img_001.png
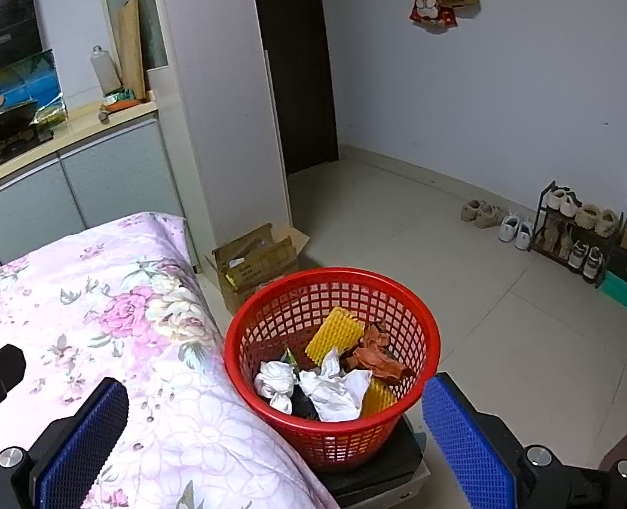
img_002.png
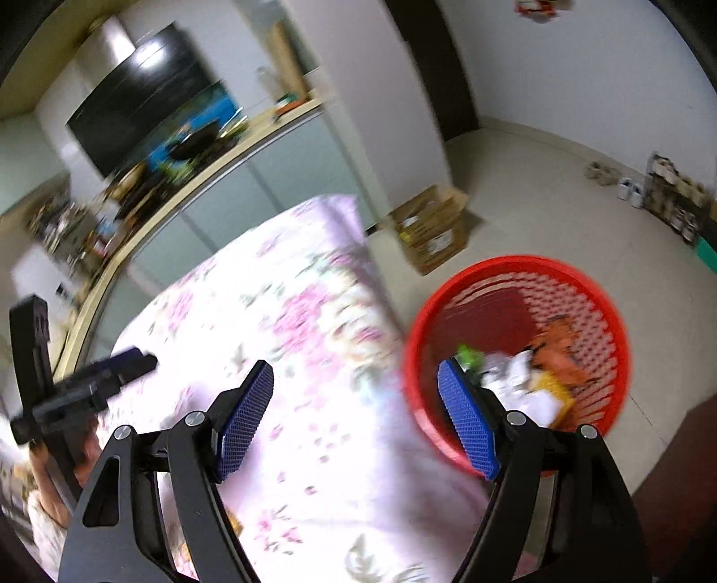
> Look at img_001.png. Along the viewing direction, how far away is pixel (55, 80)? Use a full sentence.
Along the camera's viewing axis, pixel (55, 80) is 1.26 m out.
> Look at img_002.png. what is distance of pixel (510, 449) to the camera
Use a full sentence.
The distance from the camera to pixel (510, 449) is 0.06 m.
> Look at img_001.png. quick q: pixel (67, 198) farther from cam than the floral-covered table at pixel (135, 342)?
Yes.
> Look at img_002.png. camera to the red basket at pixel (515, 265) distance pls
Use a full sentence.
The distance between the lens and the red basket at pixel (515, 265) is 0.24 m.
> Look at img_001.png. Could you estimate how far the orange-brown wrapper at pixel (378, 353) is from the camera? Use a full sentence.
Seen from the camera, the orange-brown wrapper at pixel (378, 353) lies at a depth of 0.36 m.
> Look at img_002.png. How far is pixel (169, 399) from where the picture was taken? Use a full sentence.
The distance from the camera to pixel (169, 399) is 0.31 m.
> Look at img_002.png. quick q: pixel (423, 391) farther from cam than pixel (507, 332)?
No.
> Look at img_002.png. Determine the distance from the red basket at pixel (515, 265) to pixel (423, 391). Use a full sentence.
Pixel (423, 391) lies at a distance from the red basket at pixel (515, 265) of about 0.15 m.
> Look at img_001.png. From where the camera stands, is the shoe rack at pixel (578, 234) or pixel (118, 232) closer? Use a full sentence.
The nearer to the camera, of the shoe rack at pixel (578, 234) and pixel (118, 232), is pixel (118, 232).
